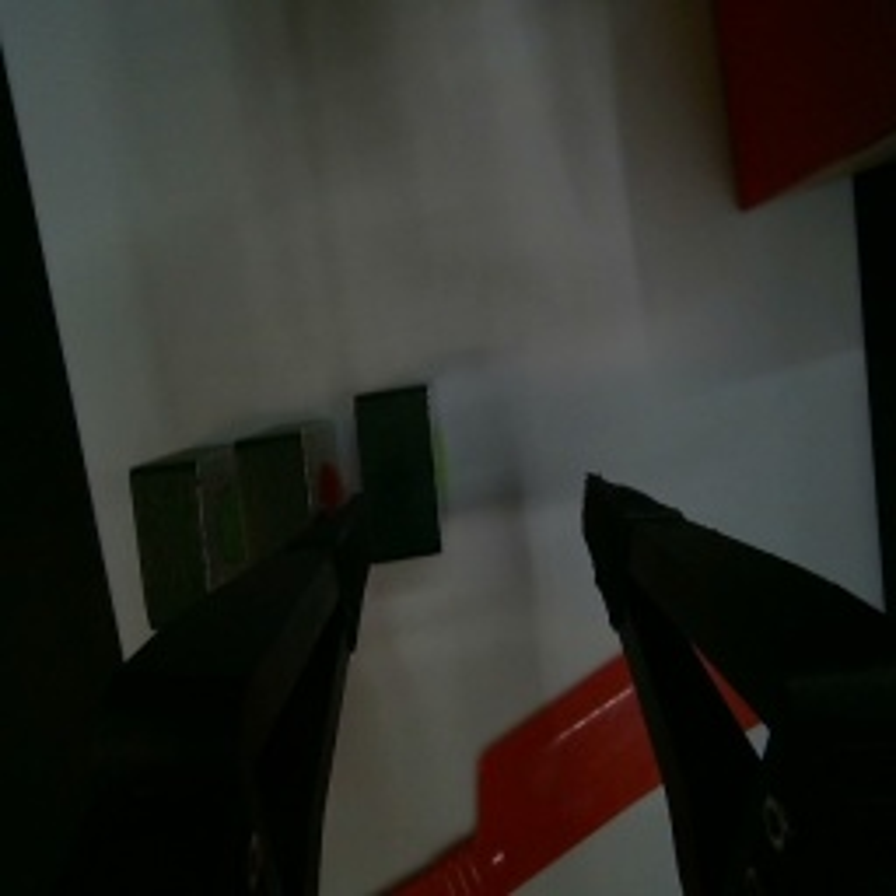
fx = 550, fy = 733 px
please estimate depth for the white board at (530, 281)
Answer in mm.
approximately 187mm

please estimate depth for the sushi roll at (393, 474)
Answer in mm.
approximately 161mm

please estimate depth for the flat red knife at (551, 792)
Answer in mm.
approximately 202mm

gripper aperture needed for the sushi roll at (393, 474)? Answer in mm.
approximately 21mm

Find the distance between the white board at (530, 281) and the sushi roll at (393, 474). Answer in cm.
approximately 7.0cm

